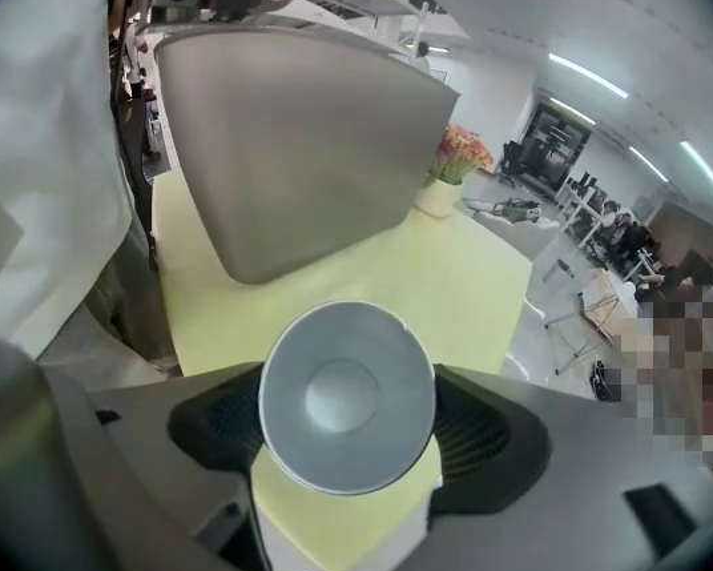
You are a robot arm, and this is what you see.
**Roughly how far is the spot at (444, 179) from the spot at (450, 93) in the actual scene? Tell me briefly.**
The straight-line distance between the spot at (444, 179) and the spot at (450, 93) is 8.0 in.

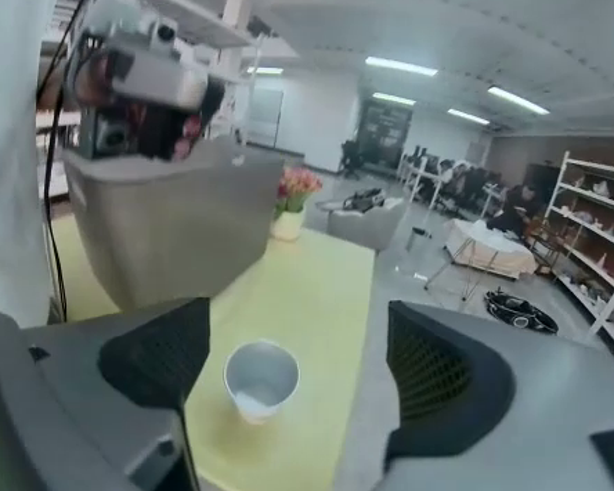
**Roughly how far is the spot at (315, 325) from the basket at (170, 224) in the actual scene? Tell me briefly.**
The straight-line distance between the spot at (315, 325) and the basket at (170, 224) is 11.3 in.

